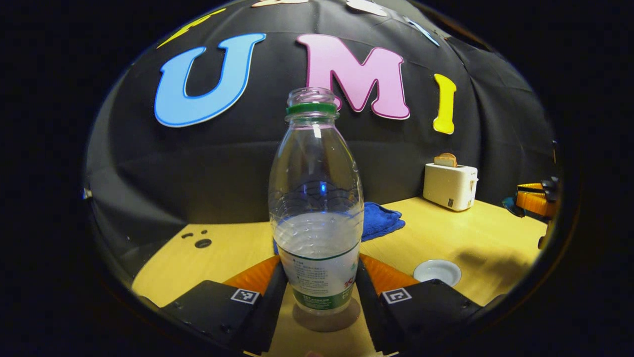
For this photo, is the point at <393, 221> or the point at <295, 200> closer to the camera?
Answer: point at <295, 200>
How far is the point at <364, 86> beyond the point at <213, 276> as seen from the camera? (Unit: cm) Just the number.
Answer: 14.3
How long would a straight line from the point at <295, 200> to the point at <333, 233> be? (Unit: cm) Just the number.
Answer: 3.0
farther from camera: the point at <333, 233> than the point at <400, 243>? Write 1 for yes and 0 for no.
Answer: 0
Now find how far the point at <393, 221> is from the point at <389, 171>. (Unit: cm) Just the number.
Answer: 18.9
